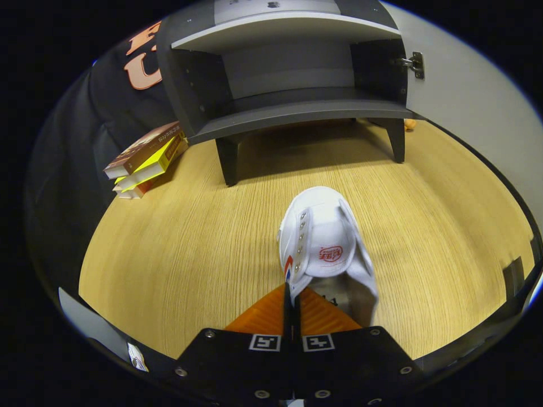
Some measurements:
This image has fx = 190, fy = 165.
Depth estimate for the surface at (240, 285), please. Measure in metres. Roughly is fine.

0.19 m

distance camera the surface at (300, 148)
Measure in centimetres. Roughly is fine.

38 cm

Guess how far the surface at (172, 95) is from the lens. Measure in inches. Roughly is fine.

7 in

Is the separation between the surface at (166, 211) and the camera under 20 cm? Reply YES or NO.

NO

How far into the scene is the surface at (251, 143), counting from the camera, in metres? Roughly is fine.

0.45 m

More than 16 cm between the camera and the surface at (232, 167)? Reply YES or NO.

YES

